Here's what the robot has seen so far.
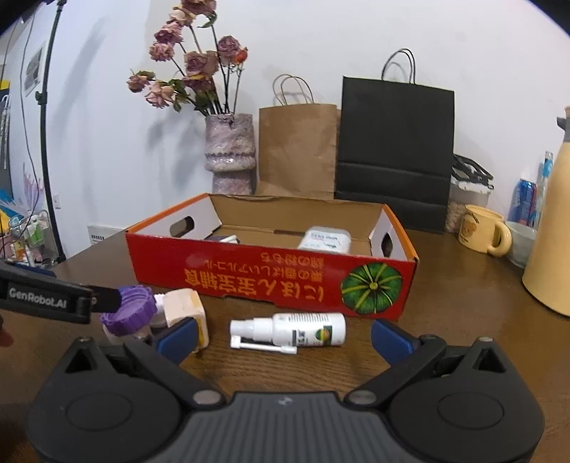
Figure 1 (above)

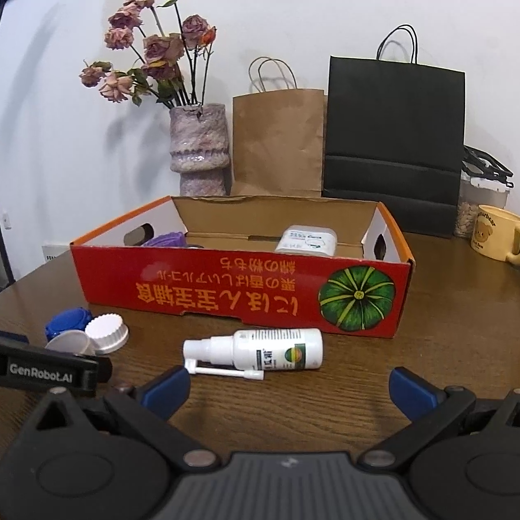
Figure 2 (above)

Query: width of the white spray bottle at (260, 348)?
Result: Approx. 1.4 in.
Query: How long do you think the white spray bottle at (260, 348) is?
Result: Approx. 4.0 in.
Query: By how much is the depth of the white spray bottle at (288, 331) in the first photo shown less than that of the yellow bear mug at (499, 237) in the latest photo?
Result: 8.3 in.
